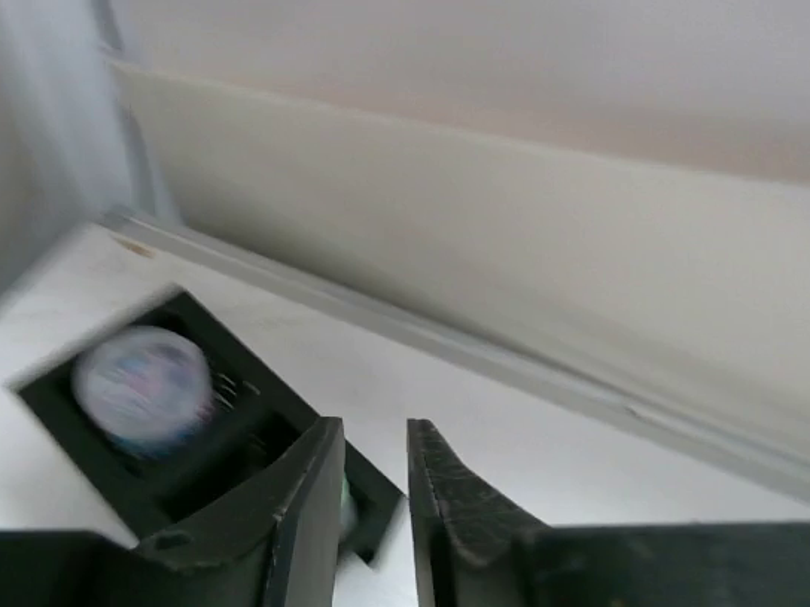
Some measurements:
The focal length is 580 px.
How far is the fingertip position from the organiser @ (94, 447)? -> The distance from the fingertips to the organiser @ (94, 447) is 7.9 inches.
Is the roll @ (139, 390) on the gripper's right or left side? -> To line up with the roll @ (139, 390), the gripper must shift left.
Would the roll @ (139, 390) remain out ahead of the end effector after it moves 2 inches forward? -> yes
